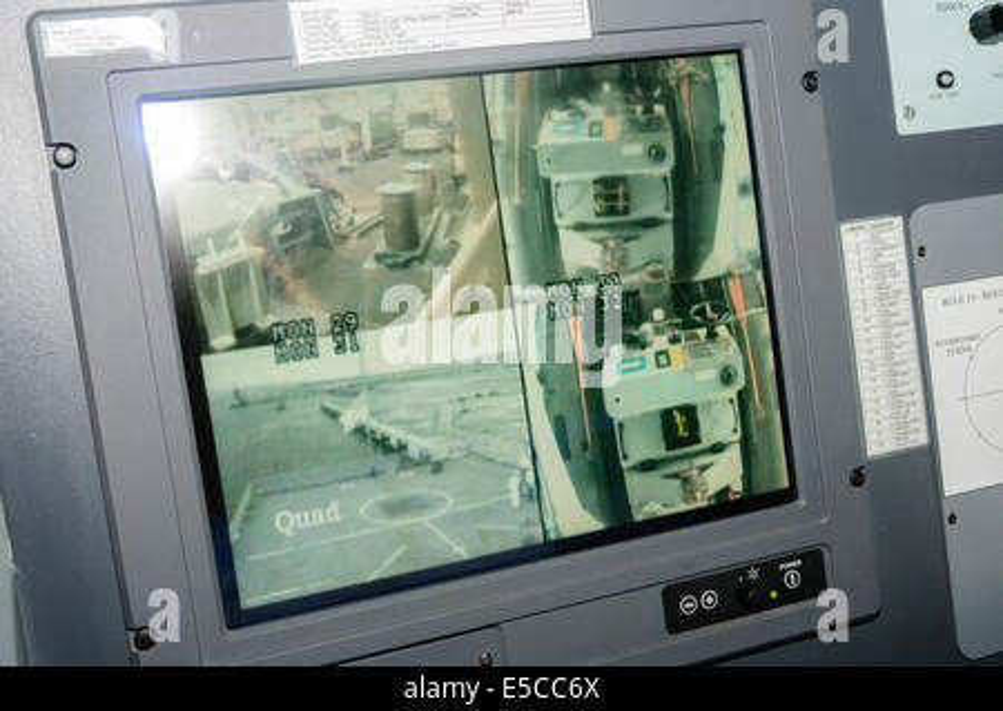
I'd like the distance from the camera to the monitor at (469, 319). I need it in centimeters. Answer in JSON. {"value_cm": 87.3}
What's the depth to the control button panel at (743, 591)? I need it in centimeters. Answer in JSON. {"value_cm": 92.3}
Which sits in front relative to the camera, the instruction placard at (885, 335) or the spot at pixel (226, 275)? Answer in JSON. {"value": "spot at pixel (226, 275)"}
Camera-to-spot at pixel (567, 72) range? I need it in centimeters. Answer in JSON. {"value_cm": 88.6}
From the viewpoint of this shot, is the spot at pixel (582, 375) under 220 centimetres away? Answer in JSON. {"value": true}
At what distance from the camera does the spot at pixel (50, 442) appear? I need it in centimeters. Answer in JSON. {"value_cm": 83.1}
